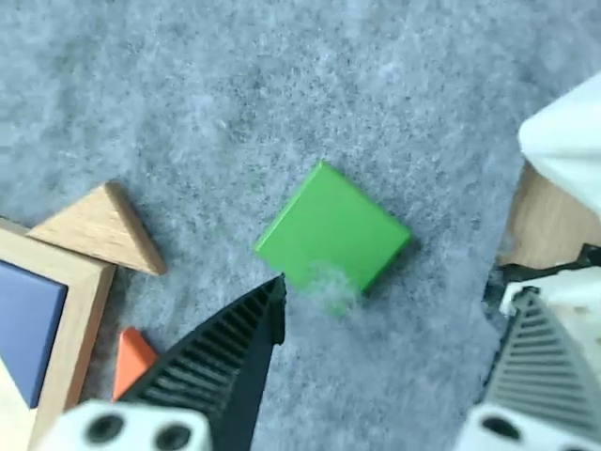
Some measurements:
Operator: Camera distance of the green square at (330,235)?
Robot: About 5.2 inches.
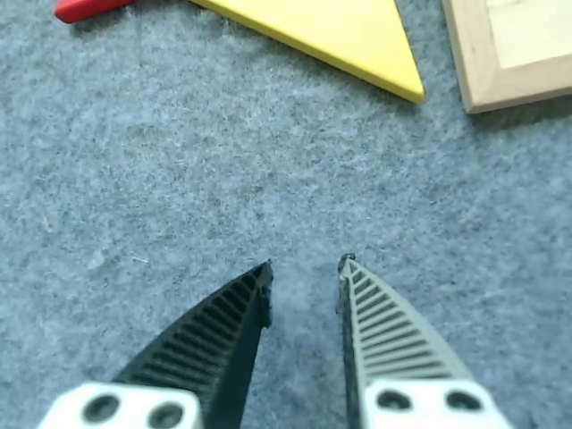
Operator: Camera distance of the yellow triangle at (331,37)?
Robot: About 4.9 inches.
